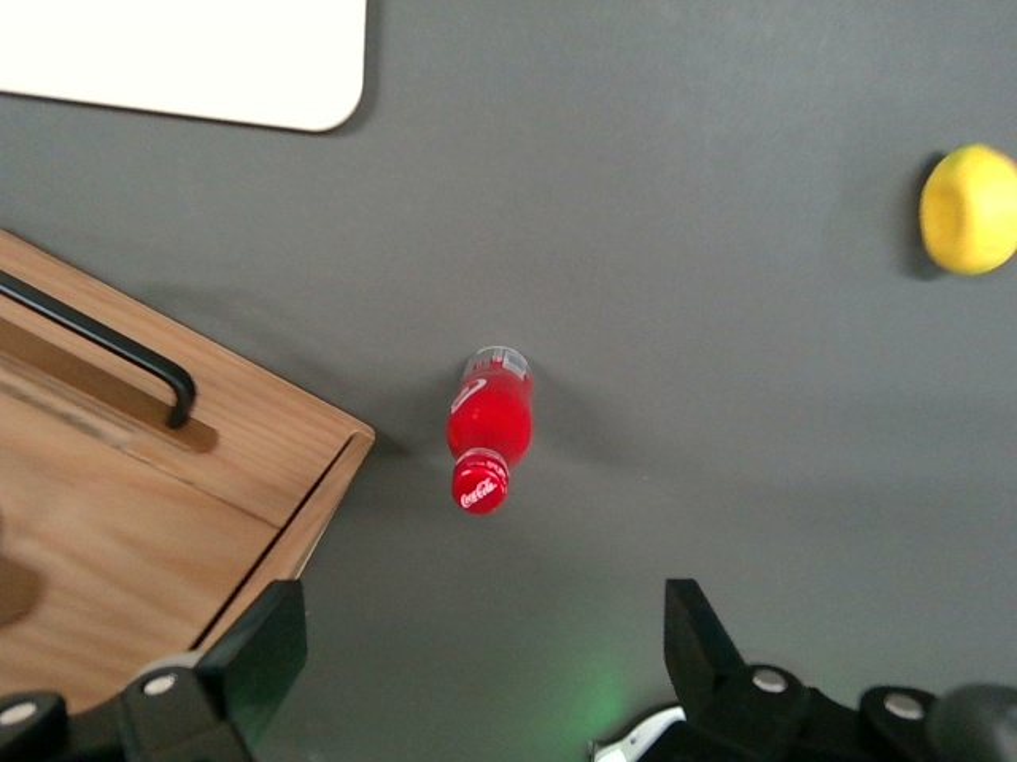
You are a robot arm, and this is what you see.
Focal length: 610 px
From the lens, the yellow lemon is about 39.1 cm away.
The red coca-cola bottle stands 18.6 cm high.
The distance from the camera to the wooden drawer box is 26.1 cm.
